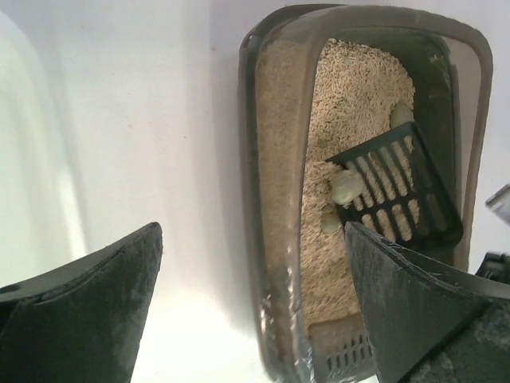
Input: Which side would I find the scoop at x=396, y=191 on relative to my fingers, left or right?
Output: right
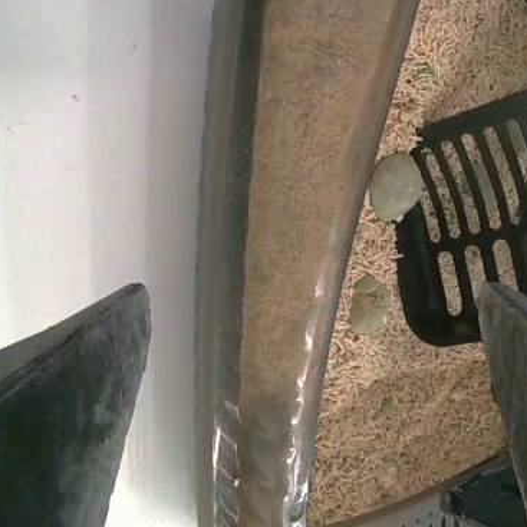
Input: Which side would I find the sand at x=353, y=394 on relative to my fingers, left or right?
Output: right
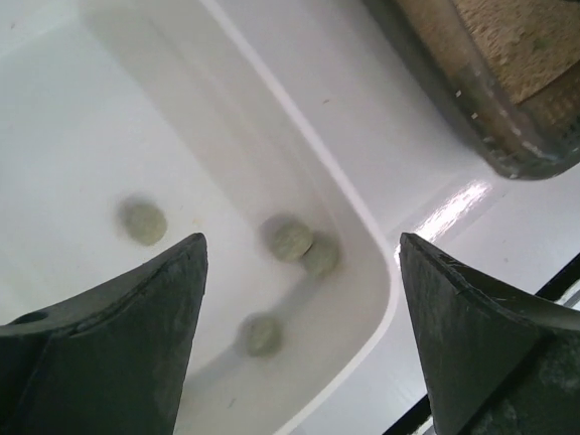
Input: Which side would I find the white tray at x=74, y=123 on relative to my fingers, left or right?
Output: left
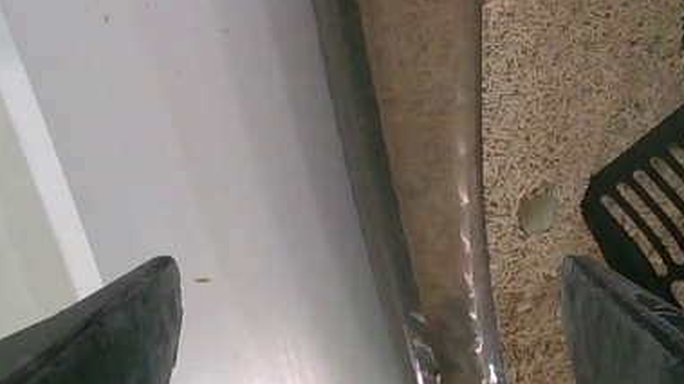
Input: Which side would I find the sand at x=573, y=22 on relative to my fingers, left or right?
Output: right
